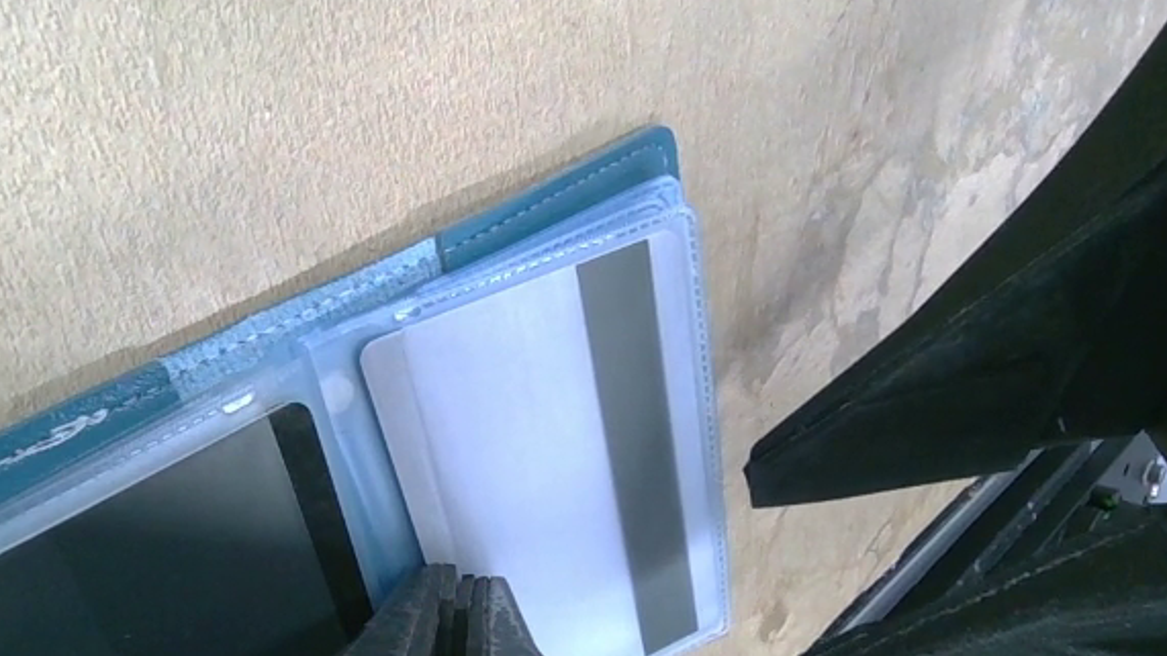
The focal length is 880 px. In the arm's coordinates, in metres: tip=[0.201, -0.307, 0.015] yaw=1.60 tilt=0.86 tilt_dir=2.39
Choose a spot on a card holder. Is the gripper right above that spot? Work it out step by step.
Card holder: at (103, 581)
Going straight down, the gripper lands at: (433, 575)
Offset right in the picture ~ -0.055 m
Offset up in the picture ~ 0.016 m
Picture right, in the arm's axes = (cos(yaw), sin(yaw)) = (cos(1.60), sin(1.60)) = (-0.029, 1.000)
Picture up, in the arm's axes = (-sin(yaw), cos(yaw)) = (-1.000, -0.029)
Move = offset right * picture right + offset up * picture up = -0.055 * (-0.029, 1.000) + 0.016 * (-1.000, -0.029) = (-0.014, -0.055) m
New position = tip + move = (0.201, -0.307) + (-0.014, -0.055) = (0.187, -0.362) m
Distance to move = sqrt((-0.014)**2 + (-0.055)**2) = 0.057 m
Lined up (within 0.02 m)? 0.057 >= 0.02, so no
